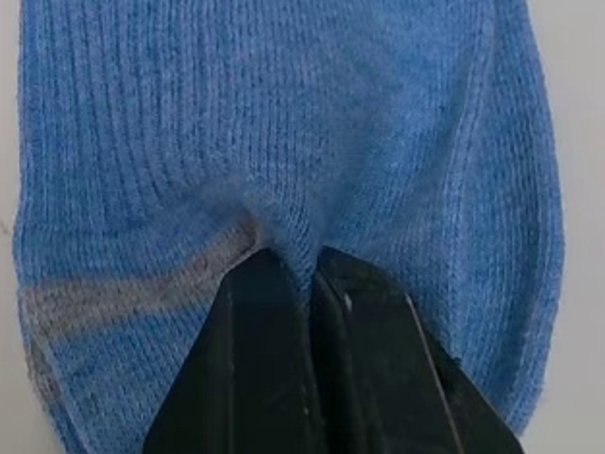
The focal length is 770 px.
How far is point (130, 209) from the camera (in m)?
0.110
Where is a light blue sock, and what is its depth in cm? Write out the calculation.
Position in the image: (277, 43)
Edges: (22, 127), (549, 127)
Size in the image = 549 - 22 = 527 px
Actual size ≈ 7.8 cm
Distance from the camera = focal length * actual size / size in the image = 770 * 7.8 / 527 = 11.4 cm
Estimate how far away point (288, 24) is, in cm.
11.4
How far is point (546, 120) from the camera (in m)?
0.112
